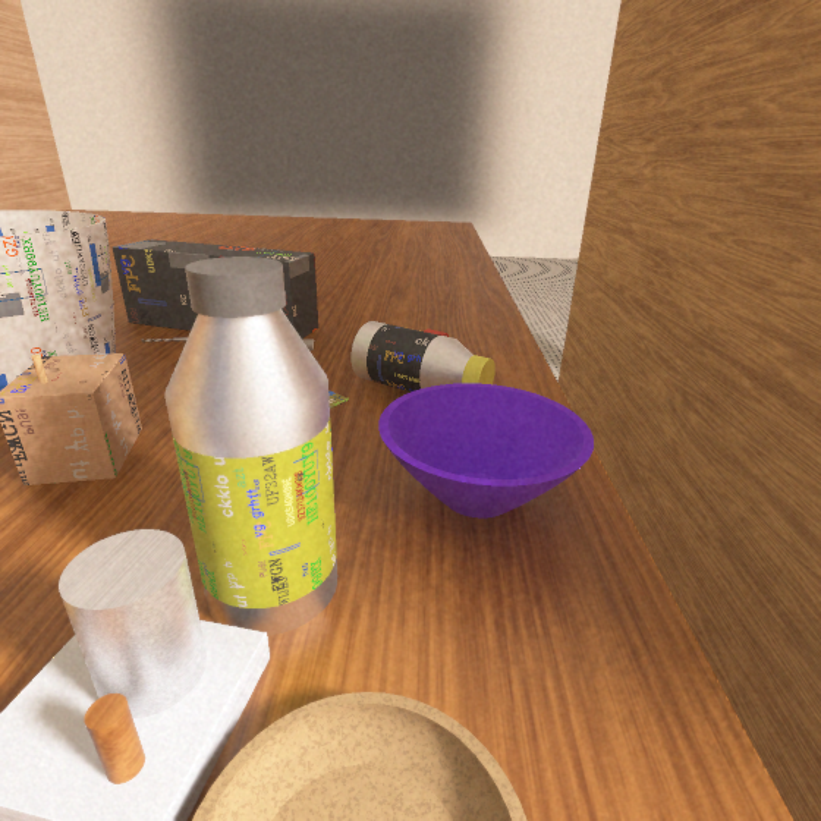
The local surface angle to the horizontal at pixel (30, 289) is 83°.
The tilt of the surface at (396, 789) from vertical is 90°.
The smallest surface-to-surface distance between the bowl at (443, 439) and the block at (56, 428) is 15.1 cm.
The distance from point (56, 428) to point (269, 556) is 17.1 cm.
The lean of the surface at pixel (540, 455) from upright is 39°.
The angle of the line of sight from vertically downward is 63°.
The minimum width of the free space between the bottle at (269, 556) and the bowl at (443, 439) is 3.6 cm.
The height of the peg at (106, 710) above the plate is 2.4 cm.
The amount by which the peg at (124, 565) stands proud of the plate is 4.6 cm.
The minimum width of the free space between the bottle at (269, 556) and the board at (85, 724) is 0.7 cm.
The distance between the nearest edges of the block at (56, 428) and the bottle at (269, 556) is 10.6 cm.
